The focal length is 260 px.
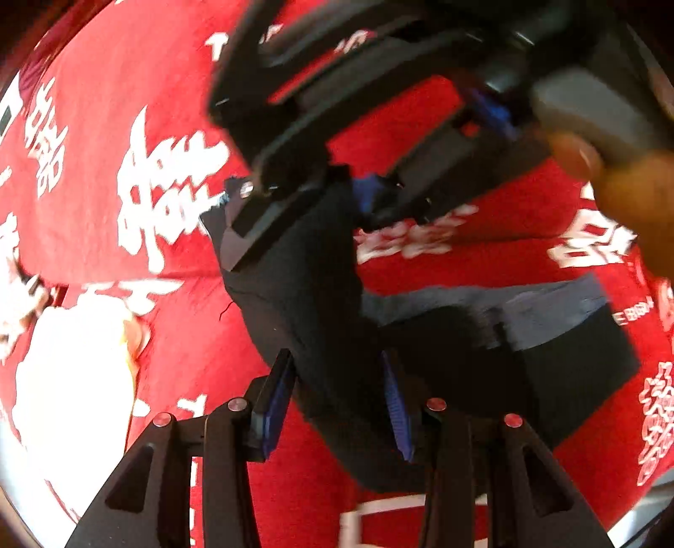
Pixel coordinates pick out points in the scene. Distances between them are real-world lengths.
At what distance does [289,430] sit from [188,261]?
266 mm

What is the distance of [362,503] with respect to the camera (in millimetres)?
173

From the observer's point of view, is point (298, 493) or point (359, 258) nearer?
point (298, 493)

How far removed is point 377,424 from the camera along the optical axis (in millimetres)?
124

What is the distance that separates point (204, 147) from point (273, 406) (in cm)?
28.9

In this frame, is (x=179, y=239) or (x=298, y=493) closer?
(x=298, y=493)

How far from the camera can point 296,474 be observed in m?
0.203

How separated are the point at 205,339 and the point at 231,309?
0.179 feet

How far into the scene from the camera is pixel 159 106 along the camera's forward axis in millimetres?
198

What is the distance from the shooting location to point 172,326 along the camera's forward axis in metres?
0.307

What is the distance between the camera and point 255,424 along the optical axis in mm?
75

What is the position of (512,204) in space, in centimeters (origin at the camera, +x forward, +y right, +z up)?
(28.5, 23.6, 11.3)

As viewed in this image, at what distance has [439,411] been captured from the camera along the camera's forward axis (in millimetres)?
76

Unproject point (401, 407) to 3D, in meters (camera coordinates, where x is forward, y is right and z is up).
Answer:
(0.082, 0.022, -0.042)

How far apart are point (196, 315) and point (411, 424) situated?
329 mm

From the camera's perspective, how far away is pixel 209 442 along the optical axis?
0.200ft
